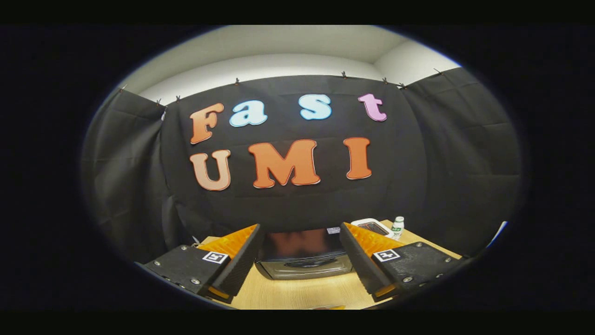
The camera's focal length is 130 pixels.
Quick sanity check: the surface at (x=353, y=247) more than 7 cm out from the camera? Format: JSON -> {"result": true}
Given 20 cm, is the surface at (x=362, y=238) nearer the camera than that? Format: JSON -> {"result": true}
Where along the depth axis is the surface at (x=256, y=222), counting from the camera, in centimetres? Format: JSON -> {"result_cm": 80.9}
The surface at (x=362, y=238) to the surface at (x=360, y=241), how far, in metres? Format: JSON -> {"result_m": 0.005}
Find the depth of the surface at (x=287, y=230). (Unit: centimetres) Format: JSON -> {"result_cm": 78.8}
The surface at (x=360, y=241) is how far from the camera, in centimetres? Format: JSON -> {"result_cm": 8.8}
